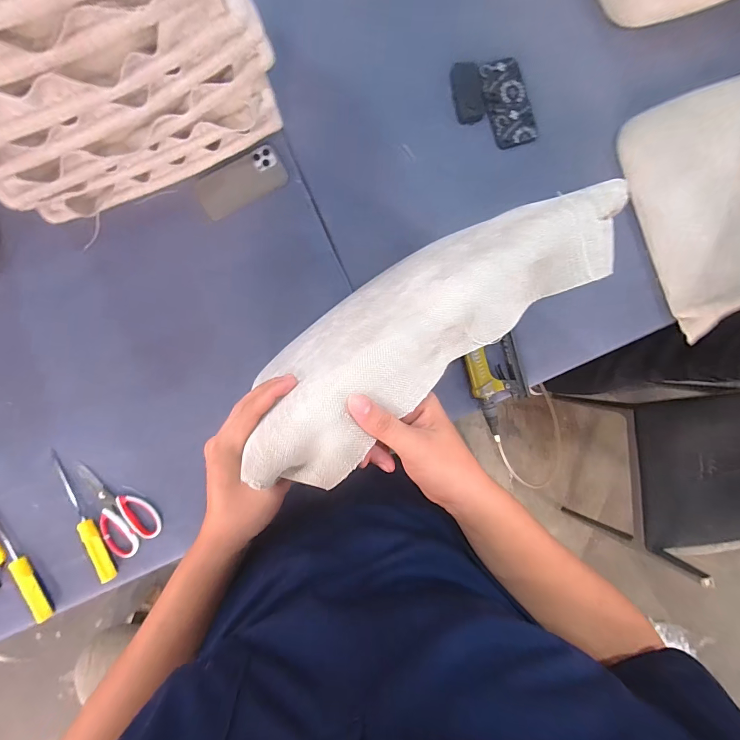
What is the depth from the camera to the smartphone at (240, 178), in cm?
68.4
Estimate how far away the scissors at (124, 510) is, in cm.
65.4
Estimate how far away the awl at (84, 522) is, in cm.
64.3
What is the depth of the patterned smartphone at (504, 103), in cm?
70.6
